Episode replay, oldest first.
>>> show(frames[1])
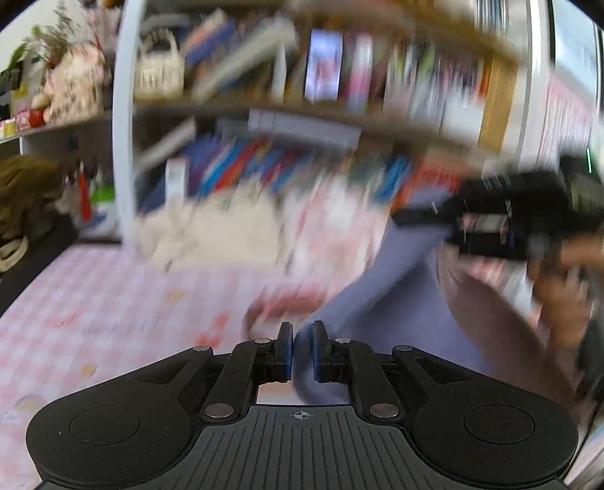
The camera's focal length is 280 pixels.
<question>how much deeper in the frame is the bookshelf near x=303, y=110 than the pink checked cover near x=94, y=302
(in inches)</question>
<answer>4.2 inches</answer>
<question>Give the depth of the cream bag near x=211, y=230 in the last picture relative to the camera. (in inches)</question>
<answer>21.0 inches</answer>
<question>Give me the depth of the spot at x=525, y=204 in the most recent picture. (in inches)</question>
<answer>6.6 inches</answer>
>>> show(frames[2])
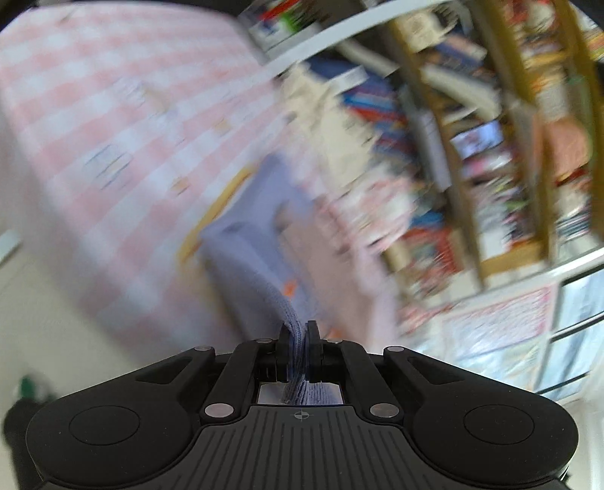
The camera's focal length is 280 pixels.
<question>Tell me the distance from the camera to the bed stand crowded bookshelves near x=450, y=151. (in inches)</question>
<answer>24.4 inches</answer>
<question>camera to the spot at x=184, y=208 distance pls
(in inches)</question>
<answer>9.8 inches</answer>
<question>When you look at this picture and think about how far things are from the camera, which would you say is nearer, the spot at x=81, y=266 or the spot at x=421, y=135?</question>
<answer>the spot at x=81, y=266</answer>
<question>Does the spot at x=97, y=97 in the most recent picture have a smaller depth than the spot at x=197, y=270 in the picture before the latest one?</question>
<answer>yes</answer>
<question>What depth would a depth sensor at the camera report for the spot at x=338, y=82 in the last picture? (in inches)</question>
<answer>22.3 inches</answer>
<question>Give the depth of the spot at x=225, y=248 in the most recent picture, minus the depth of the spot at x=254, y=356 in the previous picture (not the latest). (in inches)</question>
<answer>6.6 inches</answer>
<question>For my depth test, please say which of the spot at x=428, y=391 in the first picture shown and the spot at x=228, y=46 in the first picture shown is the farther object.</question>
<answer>the spot at x=228, y=46 in the first picture shown</answer>
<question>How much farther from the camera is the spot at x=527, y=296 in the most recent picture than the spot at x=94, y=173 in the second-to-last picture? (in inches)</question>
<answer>23.4 inches</answer>
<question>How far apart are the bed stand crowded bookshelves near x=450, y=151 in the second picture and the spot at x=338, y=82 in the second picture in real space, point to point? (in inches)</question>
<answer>13.1 inches</answer>
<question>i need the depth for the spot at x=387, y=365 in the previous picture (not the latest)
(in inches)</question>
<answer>3.4 inches</answer>
